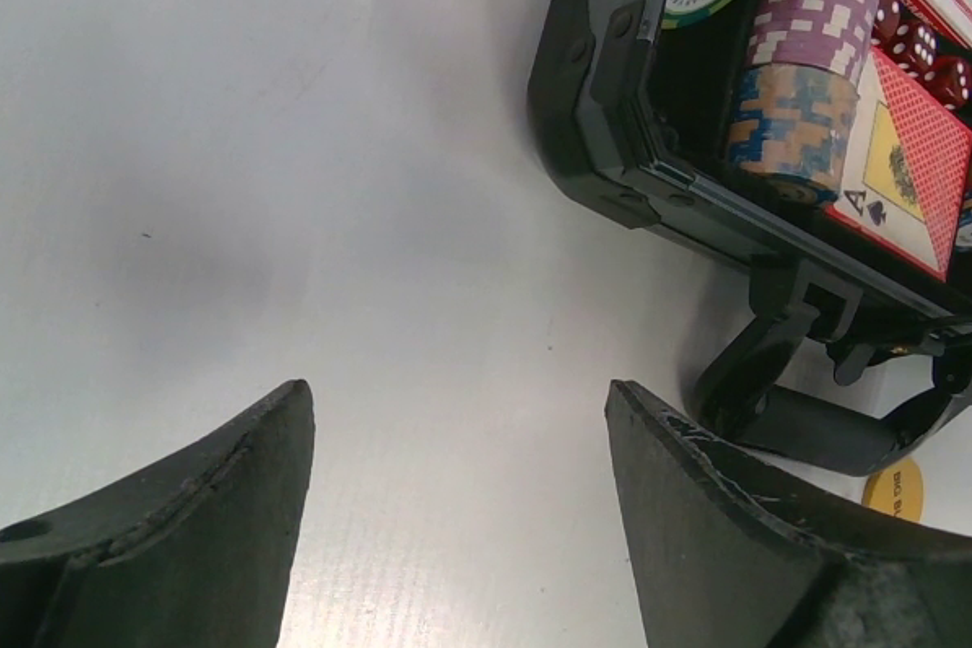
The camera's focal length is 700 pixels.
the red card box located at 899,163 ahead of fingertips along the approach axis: 0.124 meters
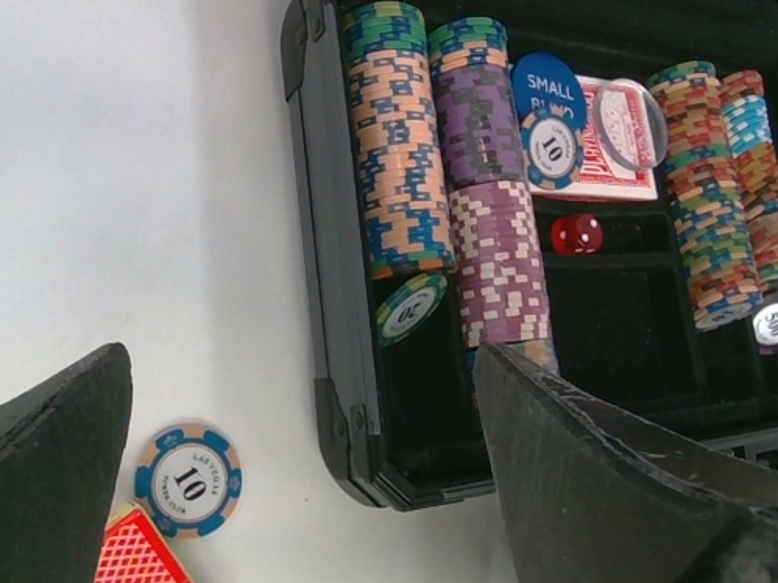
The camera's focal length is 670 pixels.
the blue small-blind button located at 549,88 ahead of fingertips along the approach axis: 0.198 meters
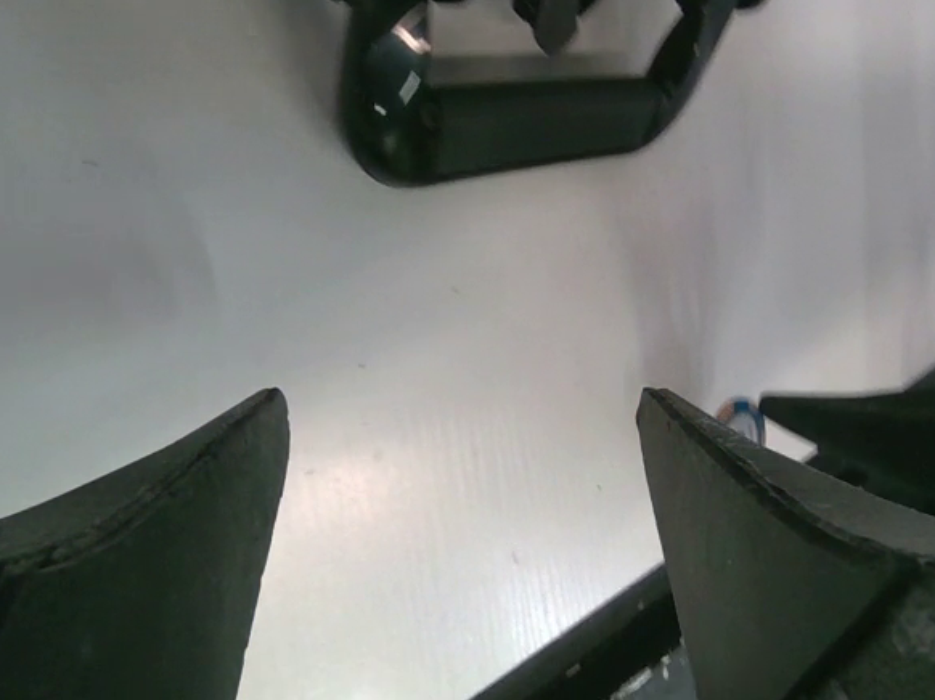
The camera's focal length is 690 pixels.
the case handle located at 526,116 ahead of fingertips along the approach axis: 0.086 meters
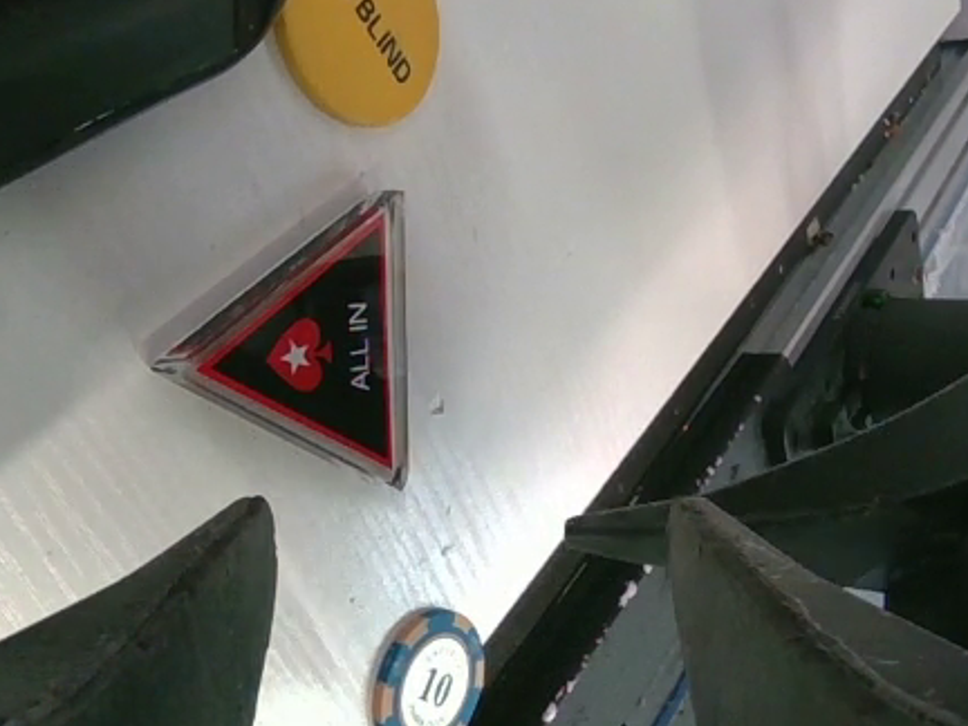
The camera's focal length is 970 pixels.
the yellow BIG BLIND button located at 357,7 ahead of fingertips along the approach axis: 0.118 meters
